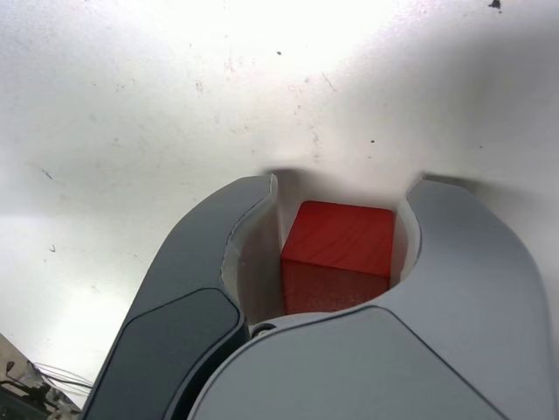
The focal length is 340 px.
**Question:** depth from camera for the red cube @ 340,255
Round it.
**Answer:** 12 cm

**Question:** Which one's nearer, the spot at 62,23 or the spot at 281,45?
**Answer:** the spot at 281,45

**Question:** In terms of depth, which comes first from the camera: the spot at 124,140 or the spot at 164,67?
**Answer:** the spot at 164,67

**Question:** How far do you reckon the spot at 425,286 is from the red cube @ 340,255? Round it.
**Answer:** 6 cm

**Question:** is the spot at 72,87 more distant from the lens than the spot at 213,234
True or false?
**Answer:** true

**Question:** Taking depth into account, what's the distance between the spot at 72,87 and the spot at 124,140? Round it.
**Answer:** 3 cm

